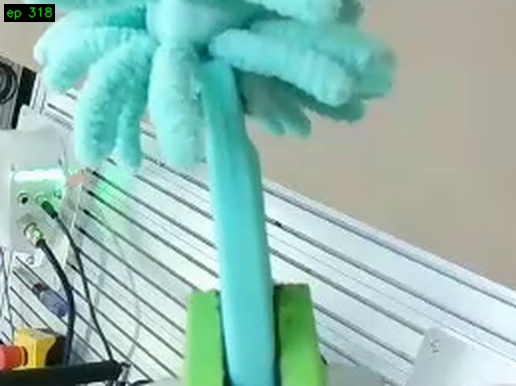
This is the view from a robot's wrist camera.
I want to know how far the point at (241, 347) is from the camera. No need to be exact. 13 cm
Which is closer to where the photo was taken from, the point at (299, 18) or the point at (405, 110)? The point at (299, 18)
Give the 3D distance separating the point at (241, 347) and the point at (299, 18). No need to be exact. 6 cm
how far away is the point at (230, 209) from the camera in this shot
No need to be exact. 13 cm
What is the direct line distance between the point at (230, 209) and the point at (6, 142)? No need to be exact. 95 cm
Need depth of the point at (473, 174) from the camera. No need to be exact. 46 cm
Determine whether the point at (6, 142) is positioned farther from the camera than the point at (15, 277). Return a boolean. False
